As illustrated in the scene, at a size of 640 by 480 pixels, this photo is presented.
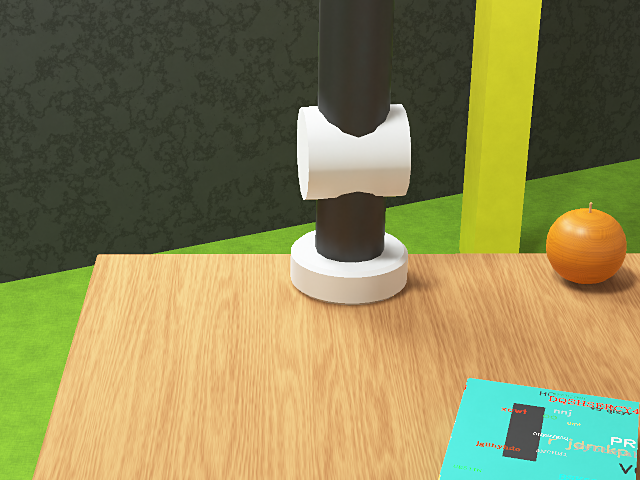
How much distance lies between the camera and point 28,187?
3216 mm

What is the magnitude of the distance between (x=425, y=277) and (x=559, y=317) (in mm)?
143

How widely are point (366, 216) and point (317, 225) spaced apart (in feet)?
0.17

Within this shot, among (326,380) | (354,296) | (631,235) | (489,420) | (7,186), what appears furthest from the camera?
(631,235)

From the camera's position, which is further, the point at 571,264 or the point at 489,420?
the point at 571,264

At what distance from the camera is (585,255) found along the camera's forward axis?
1174 millimetres

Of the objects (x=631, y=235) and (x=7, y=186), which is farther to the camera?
(x=631, y=235)

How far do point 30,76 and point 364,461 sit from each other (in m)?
2.37

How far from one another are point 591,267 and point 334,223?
249 mm

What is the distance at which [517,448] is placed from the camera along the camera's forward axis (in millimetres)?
894

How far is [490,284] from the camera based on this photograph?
47.66 inches

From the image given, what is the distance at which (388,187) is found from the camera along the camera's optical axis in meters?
1.14

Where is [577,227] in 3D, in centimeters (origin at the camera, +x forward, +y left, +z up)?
(118.1, -24.5, 1.2)

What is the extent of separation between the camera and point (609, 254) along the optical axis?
3.858 ft

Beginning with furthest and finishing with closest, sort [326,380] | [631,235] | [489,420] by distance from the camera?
1. [631,235]
2. [326,380]
3. [489,420]

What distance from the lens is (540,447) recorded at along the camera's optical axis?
89.6 cm

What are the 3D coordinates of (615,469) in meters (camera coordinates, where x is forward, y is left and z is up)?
(0.872, -0.208, -0.162)

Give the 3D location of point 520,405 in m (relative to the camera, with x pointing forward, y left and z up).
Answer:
(0.948, -0.153, -0.127)

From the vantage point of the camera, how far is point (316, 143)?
3.645 ft

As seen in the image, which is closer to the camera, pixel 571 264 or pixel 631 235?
pixel 571 264

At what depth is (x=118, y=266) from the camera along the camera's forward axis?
1.23 m

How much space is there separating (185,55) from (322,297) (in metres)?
2.22

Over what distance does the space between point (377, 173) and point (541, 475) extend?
0.36 metres
